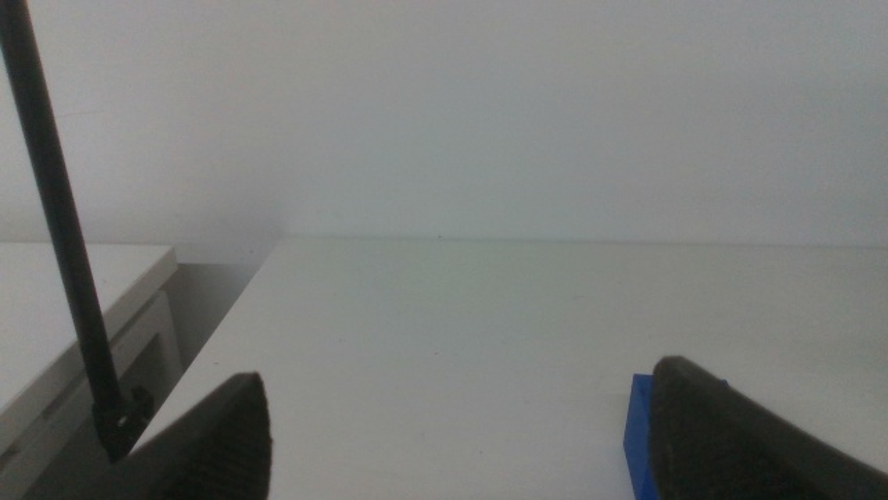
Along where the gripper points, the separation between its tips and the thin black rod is 29 cm.
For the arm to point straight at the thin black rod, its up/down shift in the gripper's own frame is 6 cm up.
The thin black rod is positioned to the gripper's left.
